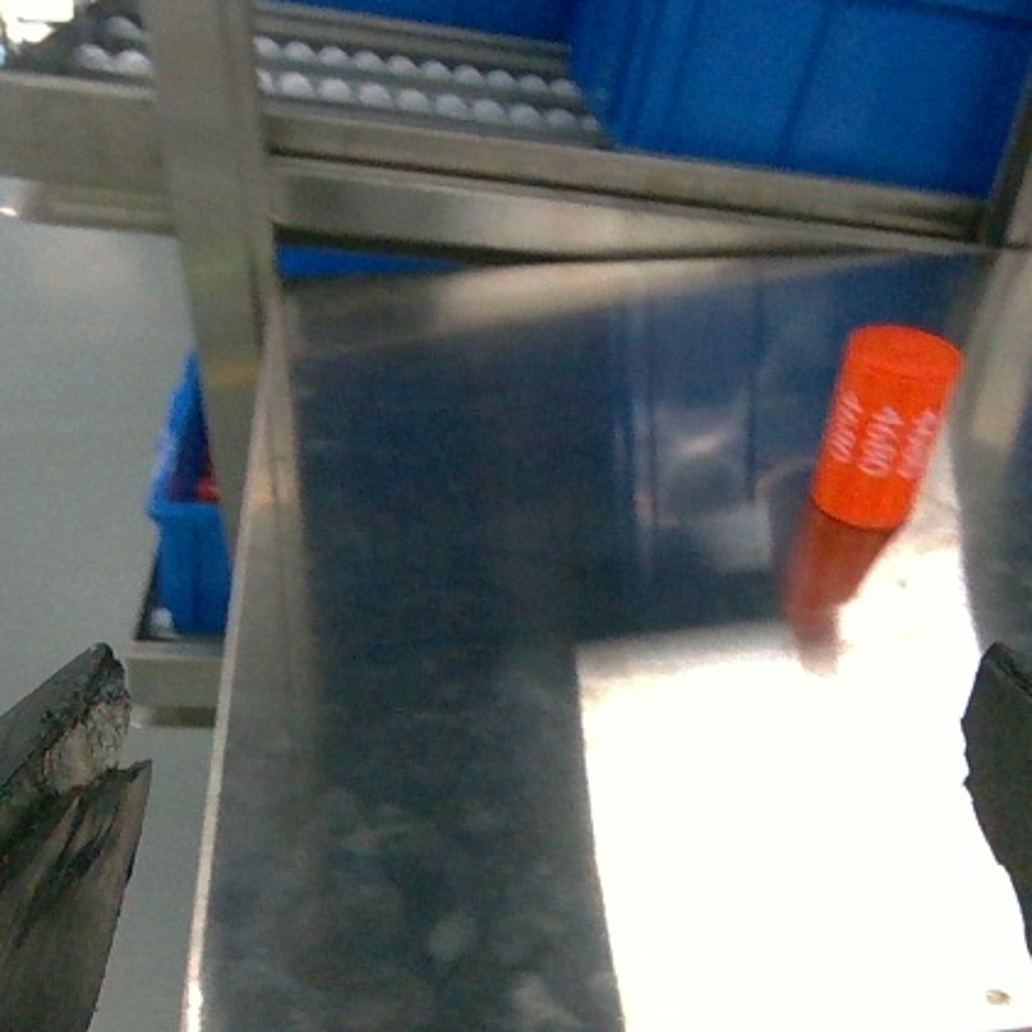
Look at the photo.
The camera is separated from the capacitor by 43.2 centimeters.
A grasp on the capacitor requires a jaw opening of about 4.5 centimeters.
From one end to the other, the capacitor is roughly 9.4 centimeters.
